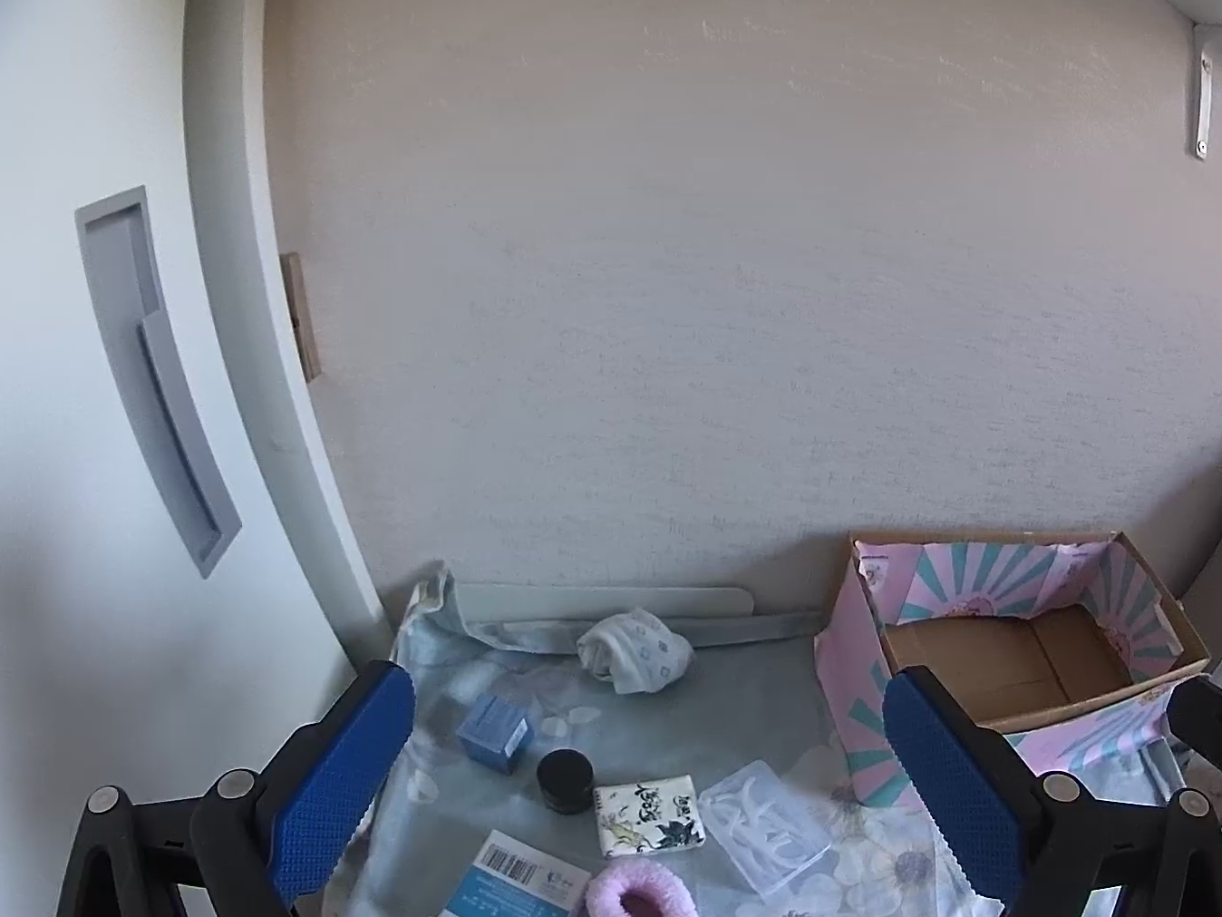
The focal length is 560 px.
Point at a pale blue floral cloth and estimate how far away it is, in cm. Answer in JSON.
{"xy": [877, 870], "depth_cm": 27.8}
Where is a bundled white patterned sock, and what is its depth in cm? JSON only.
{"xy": [634, 649], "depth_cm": 39.5}
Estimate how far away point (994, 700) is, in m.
0.359
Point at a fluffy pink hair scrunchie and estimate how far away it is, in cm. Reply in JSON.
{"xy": [647, 914], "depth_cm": 25.2}
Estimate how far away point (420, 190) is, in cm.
26.6
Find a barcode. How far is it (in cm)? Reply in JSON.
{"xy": [509, 861], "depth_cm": 27.5}
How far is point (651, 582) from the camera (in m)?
0.438
